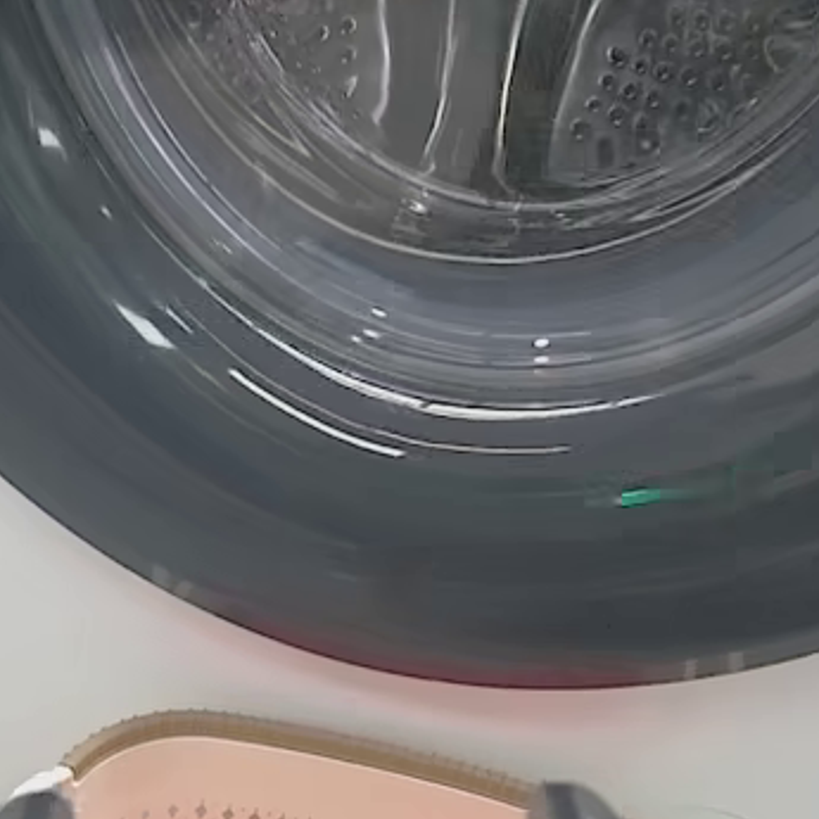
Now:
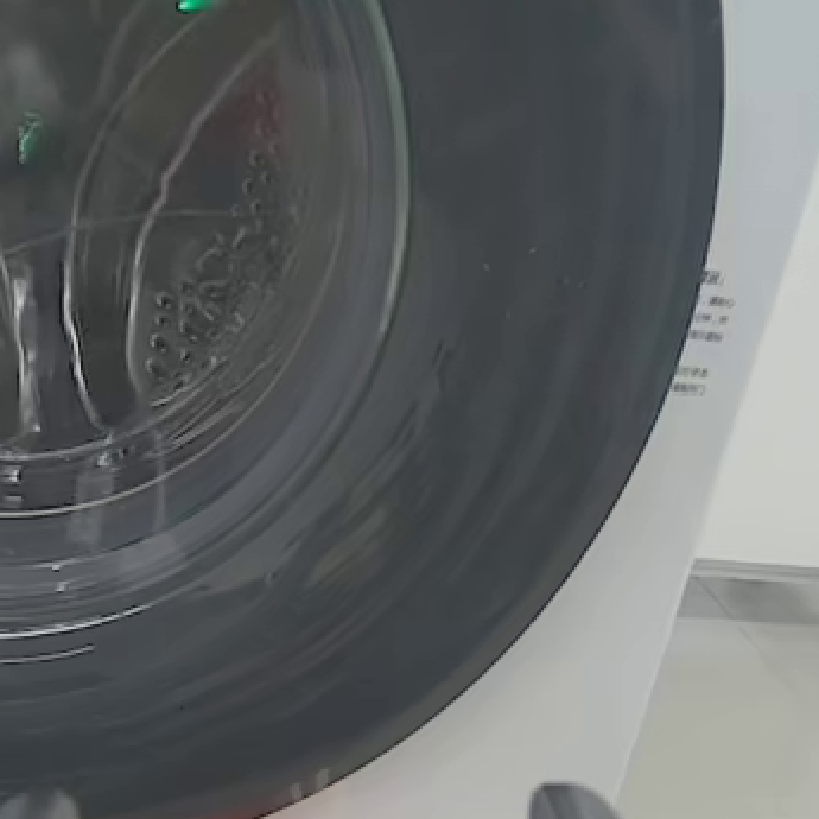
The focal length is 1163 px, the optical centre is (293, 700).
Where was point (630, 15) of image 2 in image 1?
out of view
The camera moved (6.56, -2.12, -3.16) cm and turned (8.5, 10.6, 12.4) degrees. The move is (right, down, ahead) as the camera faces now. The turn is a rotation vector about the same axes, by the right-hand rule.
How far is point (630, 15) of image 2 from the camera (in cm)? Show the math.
Match in image 1: out of view, so can't triangulate
Depth by eye ≈ 36.6 cm
